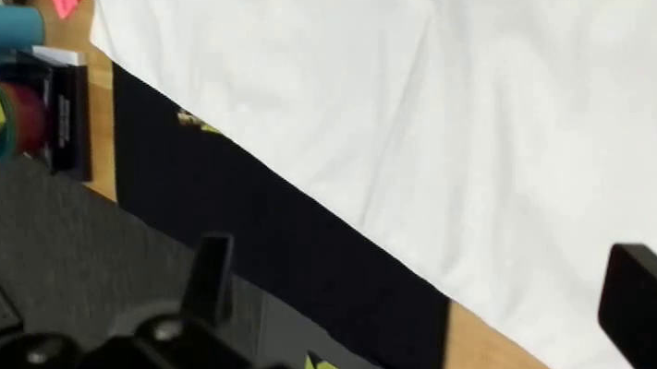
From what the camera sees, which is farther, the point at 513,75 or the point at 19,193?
the point at 19,193

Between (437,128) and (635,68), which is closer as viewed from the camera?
(635,68)

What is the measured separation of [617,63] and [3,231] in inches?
135.93

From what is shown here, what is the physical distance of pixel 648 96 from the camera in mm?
480

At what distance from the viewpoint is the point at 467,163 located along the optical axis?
0.59 metres

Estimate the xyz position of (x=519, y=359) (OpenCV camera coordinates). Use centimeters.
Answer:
(16.4, 15.1, 59.0)

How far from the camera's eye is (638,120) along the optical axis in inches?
19.19

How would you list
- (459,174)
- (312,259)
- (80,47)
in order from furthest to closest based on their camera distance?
(80,47)
(312,259)
(459,174)

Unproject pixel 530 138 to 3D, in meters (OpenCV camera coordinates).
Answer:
(0.159, -0.036, 0.544)

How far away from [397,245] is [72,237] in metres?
2.51

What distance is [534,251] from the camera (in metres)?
0.56

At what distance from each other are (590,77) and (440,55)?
0.13 meters

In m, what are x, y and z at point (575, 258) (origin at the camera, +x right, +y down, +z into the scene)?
(0.191, 0.058, 0.536)

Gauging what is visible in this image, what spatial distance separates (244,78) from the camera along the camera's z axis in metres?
0.76

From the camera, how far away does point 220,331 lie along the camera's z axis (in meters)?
0.12

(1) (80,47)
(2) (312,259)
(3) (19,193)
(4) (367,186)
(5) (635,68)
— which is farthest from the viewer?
(3) (19,193)

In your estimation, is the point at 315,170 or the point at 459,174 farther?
the point at 315,170

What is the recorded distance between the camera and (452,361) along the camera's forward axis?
641 mm

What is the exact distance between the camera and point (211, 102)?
2.655ft

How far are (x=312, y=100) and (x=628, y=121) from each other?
311mm

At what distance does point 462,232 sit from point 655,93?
196 millimetres

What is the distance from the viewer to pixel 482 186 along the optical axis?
58.1 centimetres

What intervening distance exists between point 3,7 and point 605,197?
928 mm
